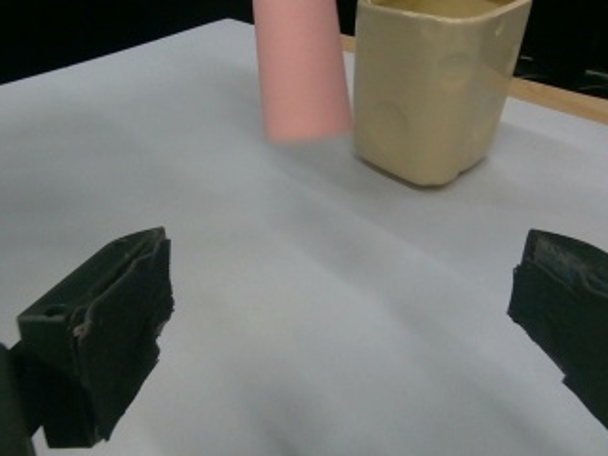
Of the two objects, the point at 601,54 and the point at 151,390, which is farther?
the point at 601,54

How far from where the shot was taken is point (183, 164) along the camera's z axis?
0.321 meters

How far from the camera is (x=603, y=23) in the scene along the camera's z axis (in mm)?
1356

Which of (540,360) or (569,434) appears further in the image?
(540,360)

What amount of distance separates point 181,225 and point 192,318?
7.7cm

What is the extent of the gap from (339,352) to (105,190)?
21.2cm

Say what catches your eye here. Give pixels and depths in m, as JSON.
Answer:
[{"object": "cup", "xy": [430, 86], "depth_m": 0.230}]

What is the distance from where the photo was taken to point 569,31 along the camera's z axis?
1426 mm

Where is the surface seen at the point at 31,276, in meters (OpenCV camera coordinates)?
(-0.160, 0.028, 0.239)

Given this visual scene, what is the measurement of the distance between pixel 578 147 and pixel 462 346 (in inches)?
8.40

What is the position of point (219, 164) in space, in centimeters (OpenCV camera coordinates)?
(-6.5, -4.9, 31.9)

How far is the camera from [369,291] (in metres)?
0.219

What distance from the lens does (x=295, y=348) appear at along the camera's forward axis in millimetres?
196

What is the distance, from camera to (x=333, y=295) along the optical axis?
219mm

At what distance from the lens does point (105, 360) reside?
0.067 metres

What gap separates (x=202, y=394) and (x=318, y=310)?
0.068m

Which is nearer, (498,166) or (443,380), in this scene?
(443,380)

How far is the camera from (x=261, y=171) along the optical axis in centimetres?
30.9
